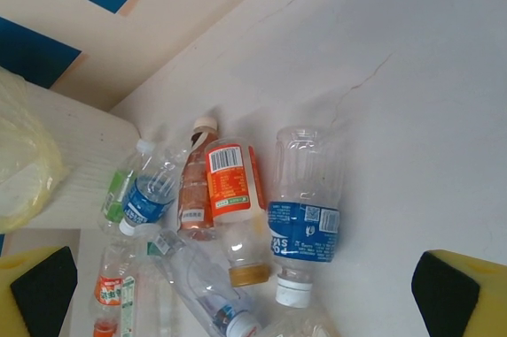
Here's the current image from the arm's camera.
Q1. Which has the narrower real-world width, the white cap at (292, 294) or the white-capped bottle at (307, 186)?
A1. The white cap.

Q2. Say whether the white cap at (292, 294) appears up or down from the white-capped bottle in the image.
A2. Down.

